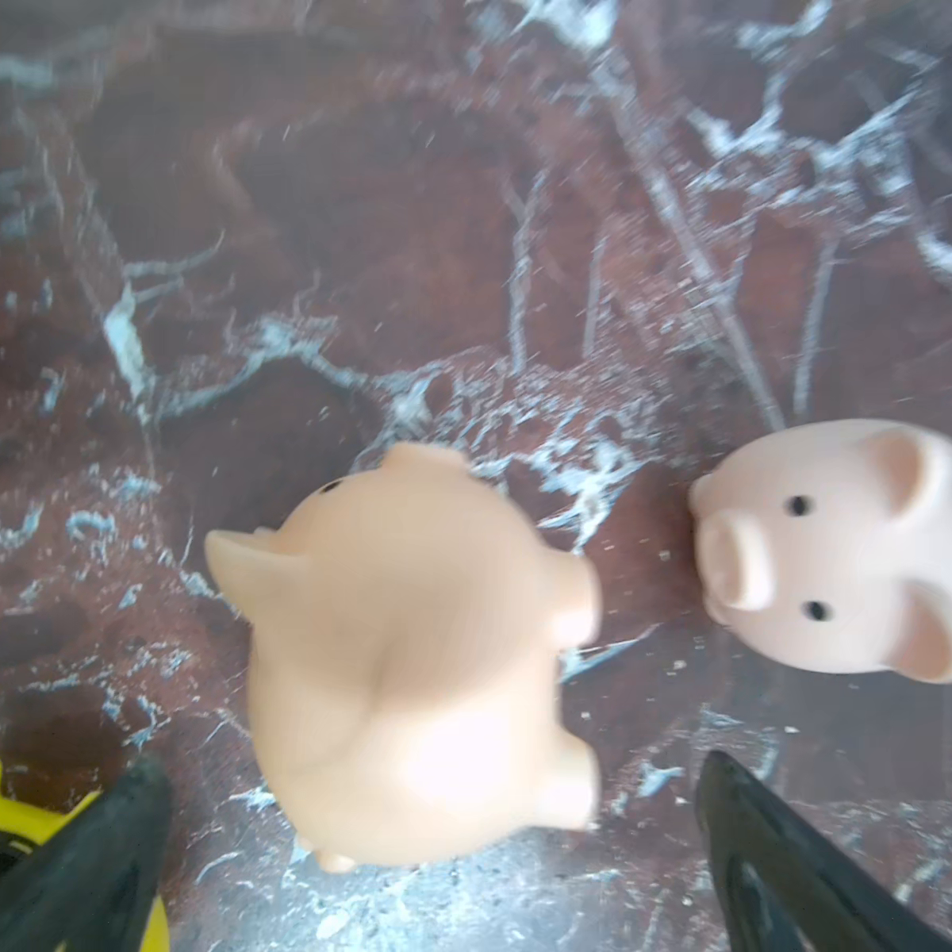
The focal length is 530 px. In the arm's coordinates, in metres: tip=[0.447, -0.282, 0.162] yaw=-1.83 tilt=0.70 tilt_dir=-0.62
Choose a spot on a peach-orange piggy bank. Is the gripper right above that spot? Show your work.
Peach-orange piggy bank: at (409, 600)
Going straight down, the gripper lands at: (387, 723)
Offset right in the image ~ 0.006 m
Offset up in the image ~ 0.027 m
Image right, in the arm's axes = (cos(yaw), sin(yaw)) = (cos(-1.83), sin(-1.83)) = (-0.256, -0.967)
Image up, in the arm's axes = (-sin(yaw), cos(yaw)) = (0.967, -0.256)
Move = offset right * image right + offset up * image up = 0.006 * (-0.256, -0.967) + 0.027 * (0.967, -0.256) = (0.025, -0.013) m
New position = tip + move = (0.447, -0.282) + (0.025, -0.013) = (0.472, -0.295) m
Length of the move = sqrt(0.025**2 + (-0.013)**2) = 0.028 m
Lined up (within 0.02 m)? 0.028 >= 0.02, so no
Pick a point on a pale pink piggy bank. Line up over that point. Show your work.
Pale pink piggy bank: at (858, 523)
Going straight down, the gripper lands at: (387, 723)
Offset right in the image ~ 0.174 m
Offset up in the image ~ 0.051 m
Image right, in the arm's axes = (cos(yaw), sin(yaw)) = (cos(-1.83), sin(-1.83)) = (-0.256, -0.967)
Image up, in the arm's axes = (-sin(yaw), cos(yaw)) = (0.967, -0.256)
Move = offset right * image right + offset up * image up = 0.174 * (-0.256, -0.967) + 0.051 * (0.967, -0.256) = (0.005, -0.181) m
New position = tip + move = (0.447, -0.282) + (0.005, -0.181) = (0.452, -0.463) m
Length of the move = sqrt(0.005**2 + (-0.181)**2) = 0.181 m
Lined up before moving (within 0.02 m)? 0.181 >= 0.02, so no
